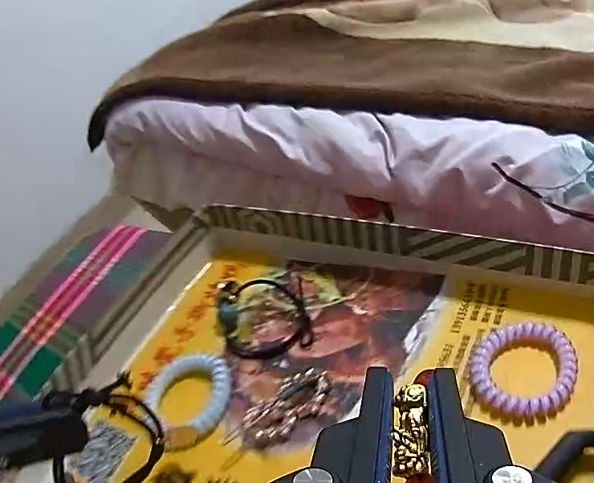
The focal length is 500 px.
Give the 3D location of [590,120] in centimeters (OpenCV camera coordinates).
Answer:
(31.4, -13.8, 46.0)

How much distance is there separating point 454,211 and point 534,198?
88 mm

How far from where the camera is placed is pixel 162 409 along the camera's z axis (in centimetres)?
25.6

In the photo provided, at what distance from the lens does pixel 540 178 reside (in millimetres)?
433

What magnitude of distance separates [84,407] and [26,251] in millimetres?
1340

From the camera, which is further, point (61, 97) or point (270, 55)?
point (61, 97)

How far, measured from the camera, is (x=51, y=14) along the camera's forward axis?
120.8 centimetres

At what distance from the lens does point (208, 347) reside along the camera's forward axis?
283 mm

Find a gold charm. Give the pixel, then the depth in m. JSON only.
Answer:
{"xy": [411, 428], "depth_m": 0.107}

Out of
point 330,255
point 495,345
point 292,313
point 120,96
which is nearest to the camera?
point 495,345

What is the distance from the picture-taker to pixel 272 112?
2.091 feet

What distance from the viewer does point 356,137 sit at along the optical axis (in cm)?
56.7

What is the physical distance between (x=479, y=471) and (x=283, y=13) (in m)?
0.876

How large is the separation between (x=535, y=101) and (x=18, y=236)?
4.411 ft

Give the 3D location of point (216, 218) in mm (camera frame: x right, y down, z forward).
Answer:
(-58, -17, 349)

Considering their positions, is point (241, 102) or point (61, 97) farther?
point (61, 97)

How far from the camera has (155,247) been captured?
1.286 ft

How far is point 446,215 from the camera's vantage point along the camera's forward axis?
1.655 feet
